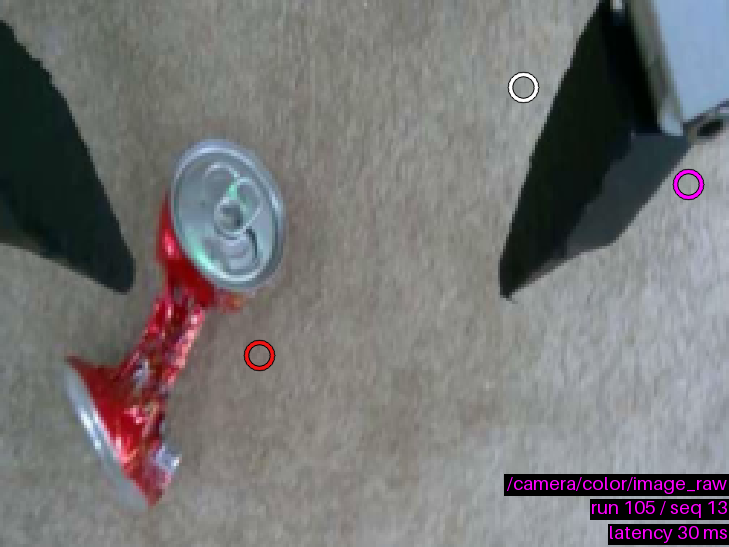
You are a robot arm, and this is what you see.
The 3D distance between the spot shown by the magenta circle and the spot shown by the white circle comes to 14.3 cm.
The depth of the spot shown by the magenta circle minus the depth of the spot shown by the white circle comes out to 4.4 cm.
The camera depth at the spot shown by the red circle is 21.8 cm.
